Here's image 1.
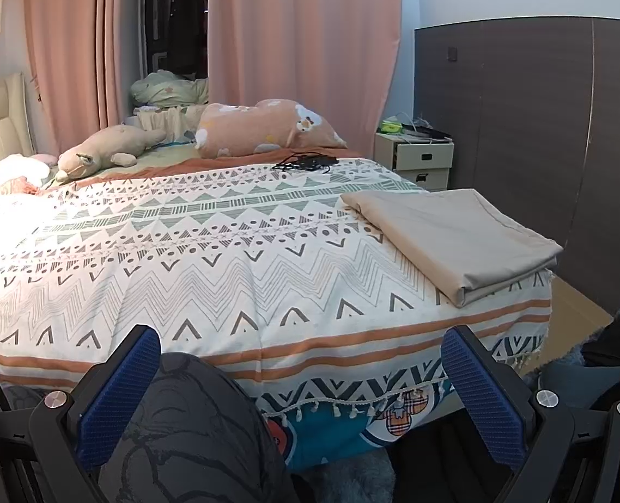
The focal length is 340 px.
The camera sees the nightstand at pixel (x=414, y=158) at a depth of 189.3 cm.
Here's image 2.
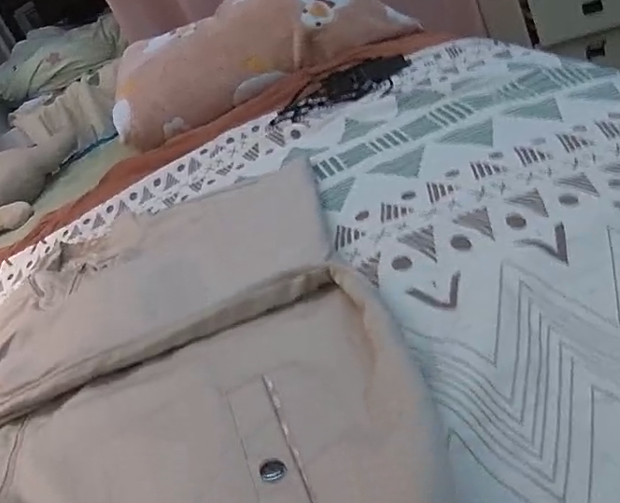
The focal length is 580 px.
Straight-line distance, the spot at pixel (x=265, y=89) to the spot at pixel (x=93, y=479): 89.0 cm.
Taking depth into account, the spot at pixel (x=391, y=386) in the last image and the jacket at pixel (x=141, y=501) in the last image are 17.6 cm apart.
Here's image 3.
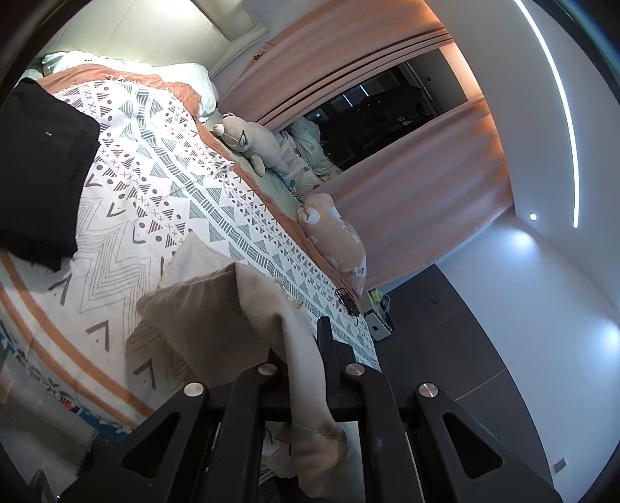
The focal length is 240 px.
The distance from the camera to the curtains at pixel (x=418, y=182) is 169.8 cm.
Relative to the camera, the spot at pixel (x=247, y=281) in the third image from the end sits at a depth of 60.3 cm.
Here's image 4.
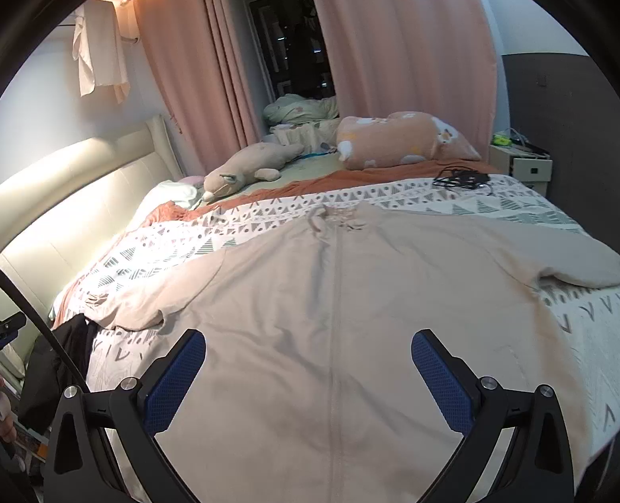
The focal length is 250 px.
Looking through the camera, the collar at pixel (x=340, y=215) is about 71.3 cm away.
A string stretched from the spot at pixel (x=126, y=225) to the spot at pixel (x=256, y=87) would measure 123.2 cm.
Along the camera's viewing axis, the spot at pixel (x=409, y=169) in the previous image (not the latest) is 163.6 cm out.
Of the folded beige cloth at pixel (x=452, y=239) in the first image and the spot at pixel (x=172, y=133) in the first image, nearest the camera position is the folded beige cloth at pixel (x=452, y=239) in the first image.
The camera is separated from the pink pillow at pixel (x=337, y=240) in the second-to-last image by 136.0 cm.
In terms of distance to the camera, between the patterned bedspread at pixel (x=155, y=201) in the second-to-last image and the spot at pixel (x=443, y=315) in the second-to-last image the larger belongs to the spot at pixel (x=443, y=315) in the second-to-last image.
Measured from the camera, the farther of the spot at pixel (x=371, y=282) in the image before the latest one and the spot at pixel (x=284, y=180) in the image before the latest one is the spot at pixel (x=371, y=282) in the image before the latest one.
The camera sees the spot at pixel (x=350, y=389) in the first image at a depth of 49.9 cm.
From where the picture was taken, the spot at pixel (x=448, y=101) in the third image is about 165.7 cm away.
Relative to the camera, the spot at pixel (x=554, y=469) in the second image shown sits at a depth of 24.4 cm.
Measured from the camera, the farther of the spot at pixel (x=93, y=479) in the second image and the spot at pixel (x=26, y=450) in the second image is the spot at pixel (x=26, y=450) in the second image.
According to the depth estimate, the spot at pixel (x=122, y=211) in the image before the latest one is 32.6 cm from the camera.
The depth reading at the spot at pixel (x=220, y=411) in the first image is 32.5 cm.
